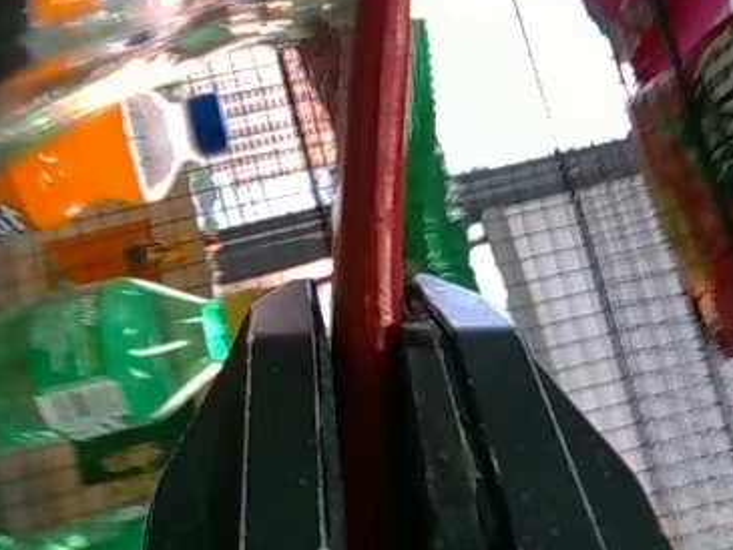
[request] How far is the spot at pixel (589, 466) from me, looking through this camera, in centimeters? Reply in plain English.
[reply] The range from the camera to the spot at pixel (589, 466) is 6.9 cm.
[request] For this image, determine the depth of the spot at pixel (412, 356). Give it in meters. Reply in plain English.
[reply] The spot at pixel (412, 356) has a depth from the camera of 0.076 m.
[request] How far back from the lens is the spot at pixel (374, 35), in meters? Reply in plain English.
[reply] In this image, the depth of the spot at pixel (374, 35) is roughly 0.081 m.
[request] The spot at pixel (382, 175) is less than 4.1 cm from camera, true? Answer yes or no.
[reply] no
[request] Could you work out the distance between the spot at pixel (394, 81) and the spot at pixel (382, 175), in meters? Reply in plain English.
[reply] The Euclidean distance from the spot at pixel (394, 81) to the spot at pixel (382, 175) measures 0.010 m.
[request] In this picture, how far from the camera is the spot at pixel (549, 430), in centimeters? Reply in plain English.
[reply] The z-distance from the camera to the spot at pixel (549, 430) is 7.0 cm.
